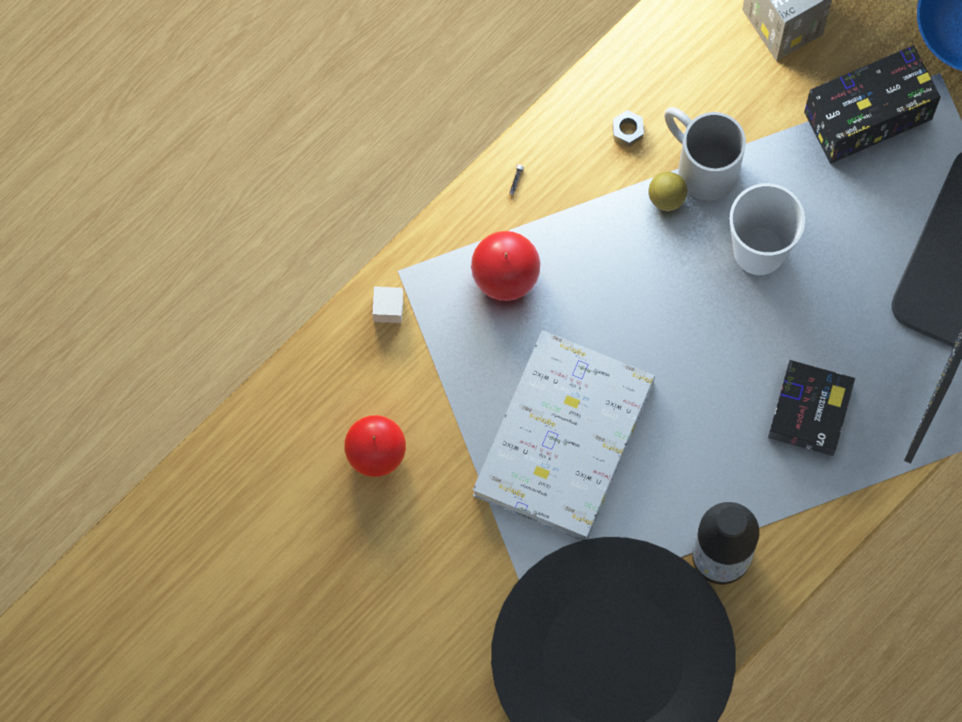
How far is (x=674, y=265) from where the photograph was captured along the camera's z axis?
375.4 centimetres

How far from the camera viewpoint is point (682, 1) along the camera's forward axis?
3.837 meters

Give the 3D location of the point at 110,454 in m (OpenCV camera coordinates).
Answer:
(-0.482, 0.122, 4.493)

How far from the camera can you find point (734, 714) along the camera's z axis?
4.401 meters

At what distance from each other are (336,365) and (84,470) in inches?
33.62

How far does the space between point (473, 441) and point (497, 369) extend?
0.274 feet

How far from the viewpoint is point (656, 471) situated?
12.116 ft

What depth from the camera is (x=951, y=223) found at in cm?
375.6

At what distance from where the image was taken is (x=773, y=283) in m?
3.749

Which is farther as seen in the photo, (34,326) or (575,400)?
(34,326)

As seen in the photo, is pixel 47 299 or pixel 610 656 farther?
pixel 47 299

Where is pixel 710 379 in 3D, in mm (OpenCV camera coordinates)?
(247, 20, 3720)

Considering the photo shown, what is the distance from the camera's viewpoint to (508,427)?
3677 millimetres

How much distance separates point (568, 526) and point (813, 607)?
0.869m

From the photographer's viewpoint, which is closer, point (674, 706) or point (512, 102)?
point (674, 706)

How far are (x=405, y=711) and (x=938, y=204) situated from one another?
0.801 meters

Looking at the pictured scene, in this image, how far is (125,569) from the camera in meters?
3.666
